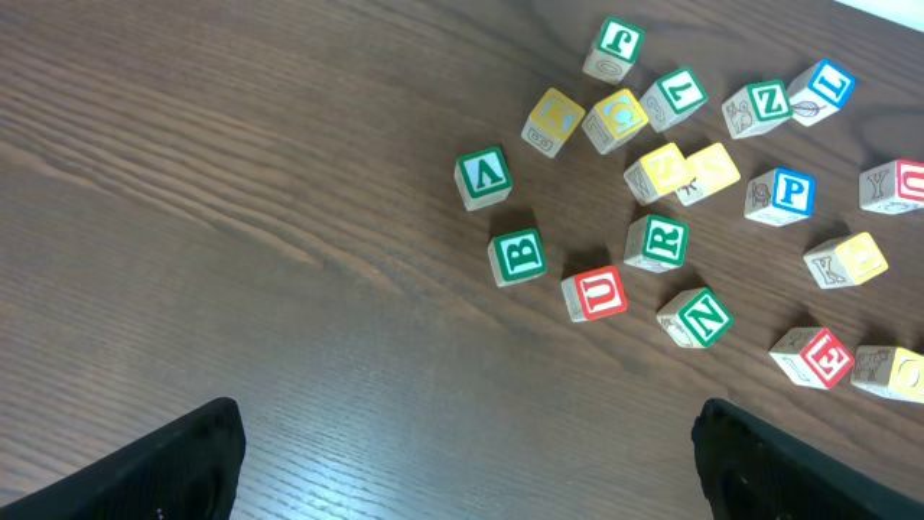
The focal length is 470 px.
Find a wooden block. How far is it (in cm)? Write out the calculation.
Location: (556, 116)
Edges: (534, 147), (569, 99)
Size in the image = sqrt((569 - 534)^2 + (147 - 99)^2) = 59 px
True size: about 4.0 cm
Depth = focal length * true size / size in the image = 470 * 4.0 / 59 = 31.9 cm
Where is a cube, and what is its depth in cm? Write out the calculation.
Location: (810, 354)
Edges: (790, 377), (835, 338)
Size in the image = sqrt((835 - 790)^2 + (377 - 338)^2) = 60 px
True size: about 3.8 cm
Depth = focal length * true size / size in the image = 470 * 3.8 / 60 = 29.8 cm
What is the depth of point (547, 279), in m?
0.332
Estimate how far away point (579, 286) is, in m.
0.302
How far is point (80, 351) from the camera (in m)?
0.300
